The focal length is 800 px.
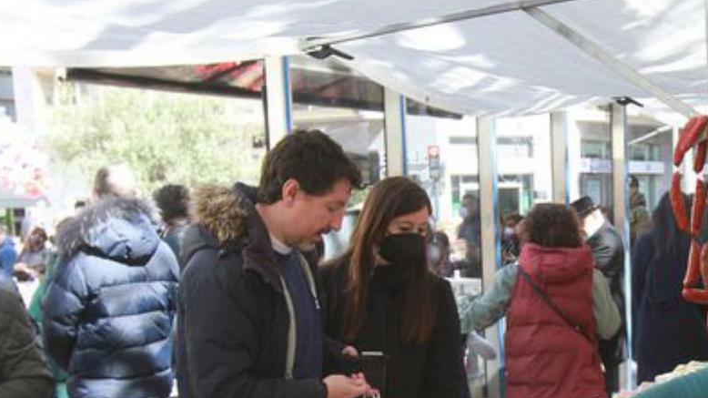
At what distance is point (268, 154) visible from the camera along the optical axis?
2.08 m

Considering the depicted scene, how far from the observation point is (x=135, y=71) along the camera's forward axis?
4.84 metres

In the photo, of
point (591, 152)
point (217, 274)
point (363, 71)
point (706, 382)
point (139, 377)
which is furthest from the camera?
point (591, 152)

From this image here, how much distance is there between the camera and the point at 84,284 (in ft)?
11.1

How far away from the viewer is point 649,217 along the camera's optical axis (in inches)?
356

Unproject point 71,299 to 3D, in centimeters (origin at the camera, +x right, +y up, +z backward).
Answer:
(-119, -42, -336)

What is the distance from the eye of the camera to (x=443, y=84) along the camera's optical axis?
4.62 meters

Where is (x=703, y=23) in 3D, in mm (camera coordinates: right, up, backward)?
(1537, 772, -3560)

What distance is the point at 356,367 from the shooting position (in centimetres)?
233

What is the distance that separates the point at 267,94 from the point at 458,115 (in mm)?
2138

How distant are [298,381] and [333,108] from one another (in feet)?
11.9

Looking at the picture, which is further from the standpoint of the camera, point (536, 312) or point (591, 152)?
point (591, 152)

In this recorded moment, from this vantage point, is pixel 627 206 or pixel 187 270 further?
pixel 627 206

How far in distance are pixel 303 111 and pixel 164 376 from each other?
209cm

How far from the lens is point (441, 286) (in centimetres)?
261

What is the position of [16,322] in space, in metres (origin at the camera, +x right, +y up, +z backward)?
(-0.94, -0.34, -2.21)

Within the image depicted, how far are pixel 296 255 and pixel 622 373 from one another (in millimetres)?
5985

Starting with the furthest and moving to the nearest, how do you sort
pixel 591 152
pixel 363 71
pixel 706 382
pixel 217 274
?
pixel 591 152 > pixel 363 71 > pixel 217 274 > pixel 706 382

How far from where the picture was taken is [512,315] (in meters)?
3.72

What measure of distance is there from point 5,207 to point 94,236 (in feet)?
70.6

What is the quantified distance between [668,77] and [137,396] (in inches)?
133

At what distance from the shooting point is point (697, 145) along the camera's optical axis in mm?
2850

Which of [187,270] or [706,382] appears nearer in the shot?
[706,382]
